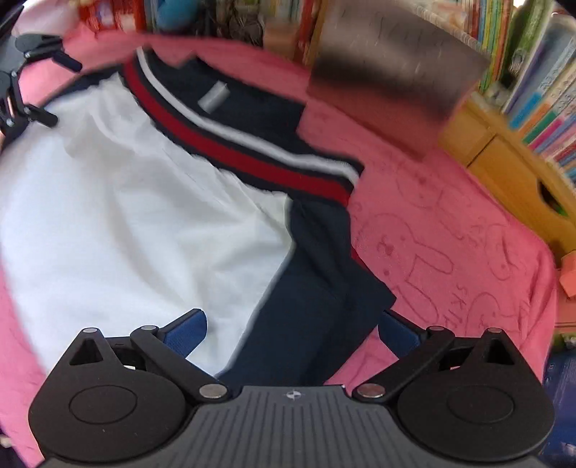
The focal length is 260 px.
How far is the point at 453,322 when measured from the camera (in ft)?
0.87

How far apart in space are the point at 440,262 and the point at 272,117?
29.4 cm

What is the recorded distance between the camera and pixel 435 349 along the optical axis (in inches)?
2.62

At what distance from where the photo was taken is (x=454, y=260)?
11.79 inches

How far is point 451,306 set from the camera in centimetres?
27.5

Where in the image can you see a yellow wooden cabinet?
[503, 162]

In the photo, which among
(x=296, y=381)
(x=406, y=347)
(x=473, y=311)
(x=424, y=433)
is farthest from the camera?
(x=473, y=311)

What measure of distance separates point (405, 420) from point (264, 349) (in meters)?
0.16

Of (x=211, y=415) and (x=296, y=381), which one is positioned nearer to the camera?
(x=211, y=415)

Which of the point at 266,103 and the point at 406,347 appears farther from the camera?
the point at 266,103

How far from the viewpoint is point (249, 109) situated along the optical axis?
0.33 metres

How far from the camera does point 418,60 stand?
0.22m

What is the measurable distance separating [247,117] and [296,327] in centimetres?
27.3

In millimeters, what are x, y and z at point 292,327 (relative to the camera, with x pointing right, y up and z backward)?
(4, -68, -195)

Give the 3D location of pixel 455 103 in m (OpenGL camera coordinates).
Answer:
(0.194, 0.156, -0.227)

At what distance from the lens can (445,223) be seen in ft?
1.05

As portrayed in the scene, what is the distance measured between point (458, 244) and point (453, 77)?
0.22 meters

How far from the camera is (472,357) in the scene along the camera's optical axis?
5.6 cm
